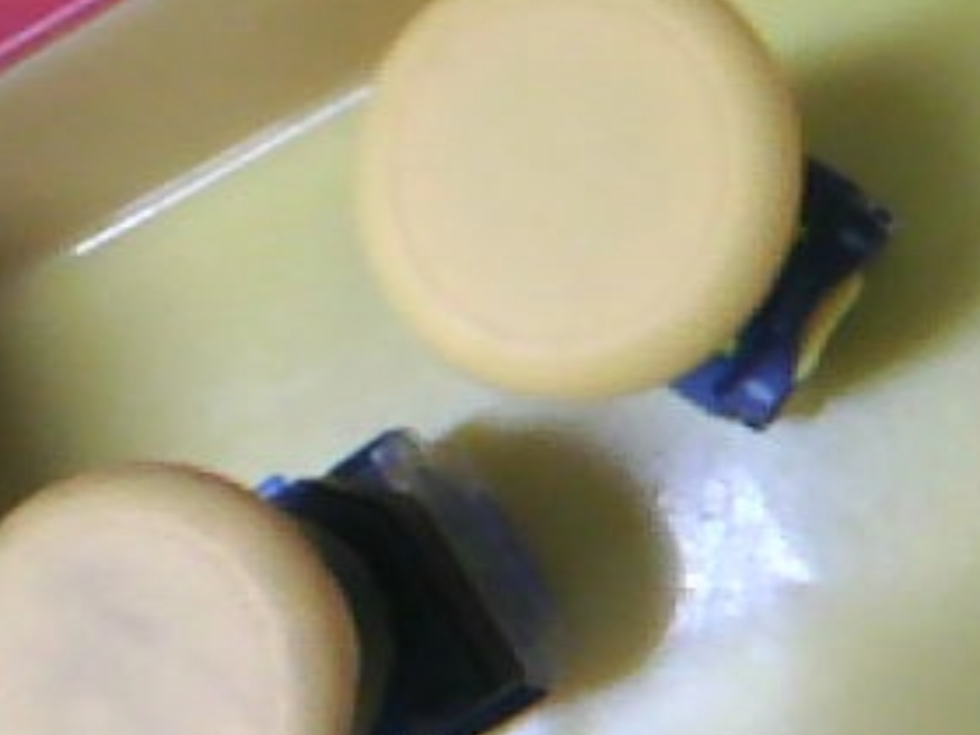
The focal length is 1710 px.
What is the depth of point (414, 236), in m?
0.145
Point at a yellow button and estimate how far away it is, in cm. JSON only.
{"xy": [582, 166], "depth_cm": 14.3}
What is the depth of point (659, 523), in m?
0.219
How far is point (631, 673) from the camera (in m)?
0.219
